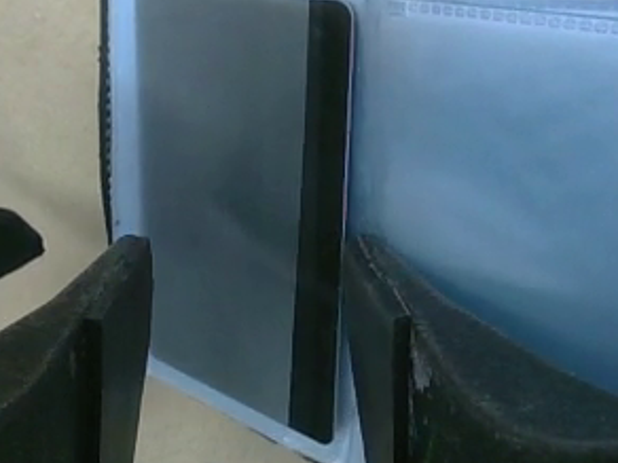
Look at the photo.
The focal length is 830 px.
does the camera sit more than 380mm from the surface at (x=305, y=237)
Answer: no
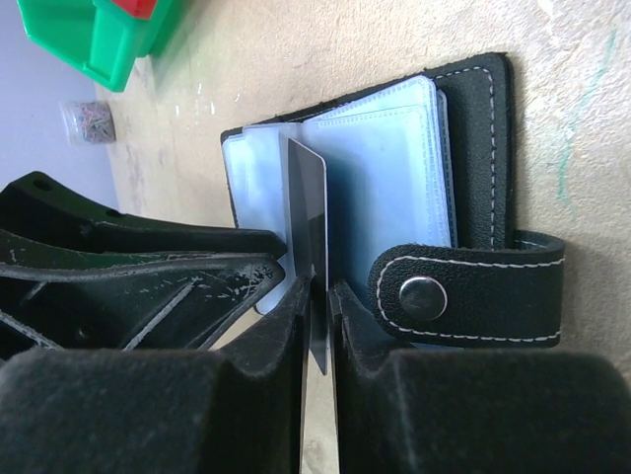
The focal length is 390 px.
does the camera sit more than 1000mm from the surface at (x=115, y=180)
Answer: no
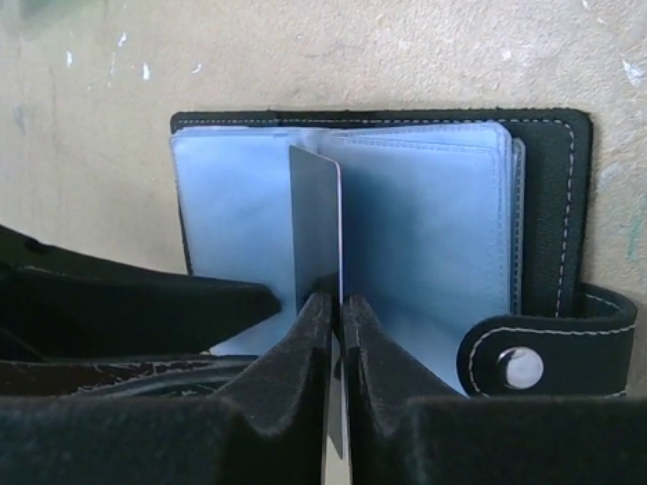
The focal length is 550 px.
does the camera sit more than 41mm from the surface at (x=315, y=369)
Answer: yes
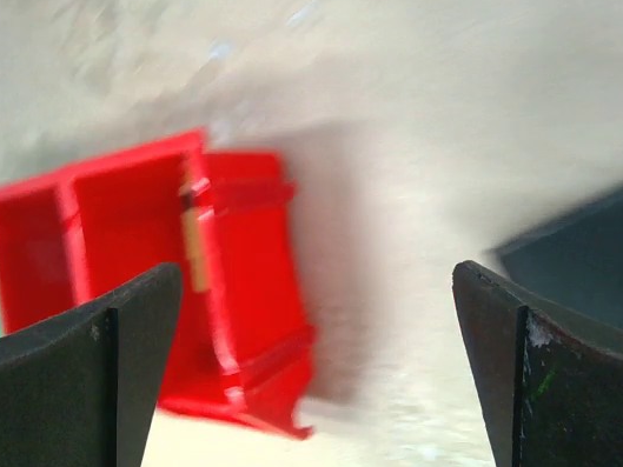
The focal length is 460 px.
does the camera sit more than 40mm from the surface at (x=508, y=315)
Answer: yes
